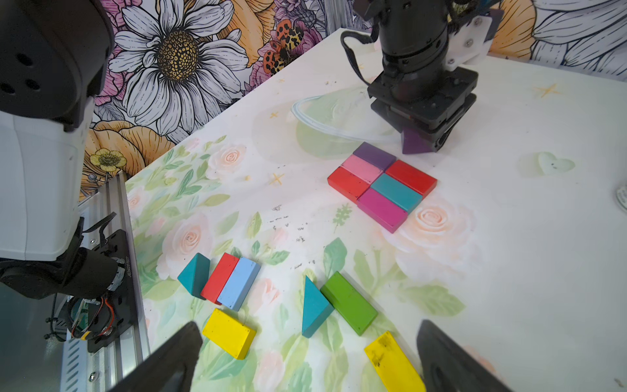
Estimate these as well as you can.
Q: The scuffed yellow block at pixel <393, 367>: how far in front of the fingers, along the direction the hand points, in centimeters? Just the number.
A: 5.4
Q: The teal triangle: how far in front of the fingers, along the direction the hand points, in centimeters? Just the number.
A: 9.7
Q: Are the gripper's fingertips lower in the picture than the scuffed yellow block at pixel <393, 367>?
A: no
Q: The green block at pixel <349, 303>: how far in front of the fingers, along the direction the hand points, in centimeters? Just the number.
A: 10.5
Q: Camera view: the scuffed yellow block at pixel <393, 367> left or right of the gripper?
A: right
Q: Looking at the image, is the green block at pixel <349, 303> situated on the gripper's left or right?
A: right
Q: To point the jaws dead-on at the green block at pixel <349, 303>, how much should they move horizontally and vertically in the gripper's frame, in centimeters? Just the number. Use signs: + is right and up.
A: 4.3, -10.6
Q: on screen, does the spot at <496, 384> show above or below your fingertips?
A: below
